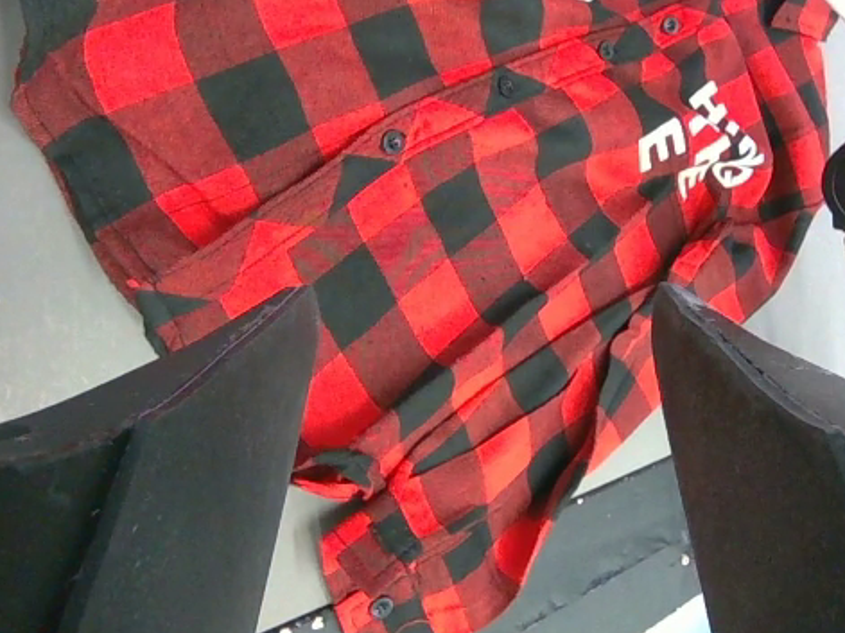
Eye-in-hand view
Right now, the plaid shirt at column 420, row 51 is ten inches from the gripper tips.
